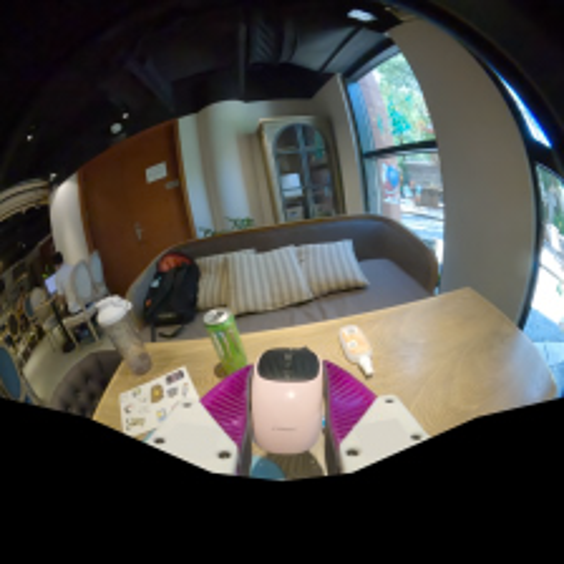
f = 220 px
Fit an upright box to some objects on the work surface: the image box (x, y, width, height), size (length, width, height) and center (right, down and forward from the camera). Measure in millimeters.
- white plastic bottle: [340, 325, 33, 53], [142, 58, 25], [164, 149, 441] mm

